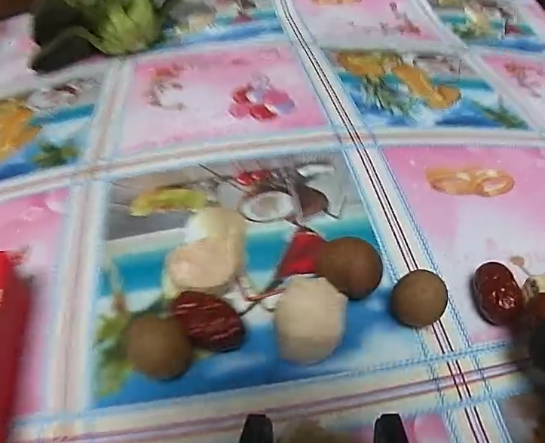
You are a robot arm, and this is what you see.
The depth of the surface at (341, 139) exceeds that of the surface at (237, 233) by 50 mm.
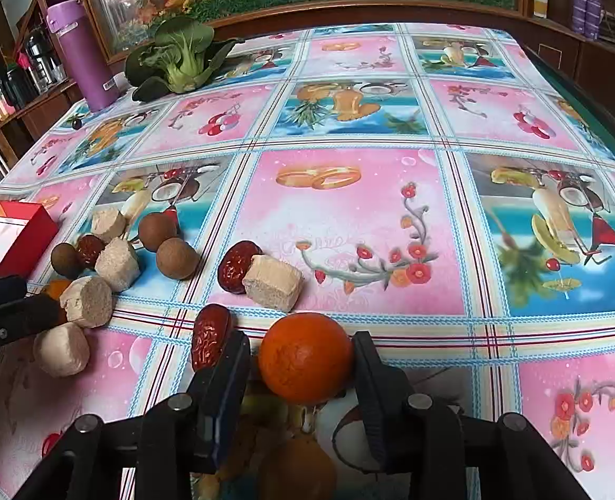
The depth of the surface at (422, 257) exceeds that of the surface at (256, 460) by 50 mm.
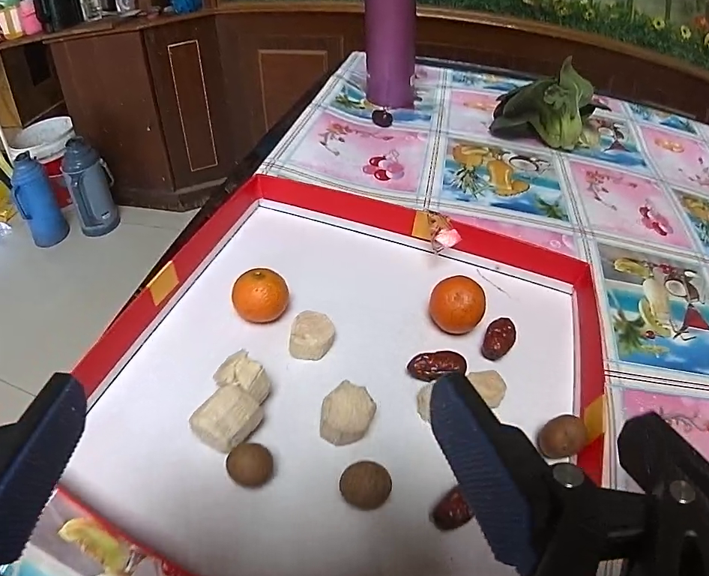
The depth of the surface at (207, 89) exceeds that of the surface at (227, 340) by 1122 mm.
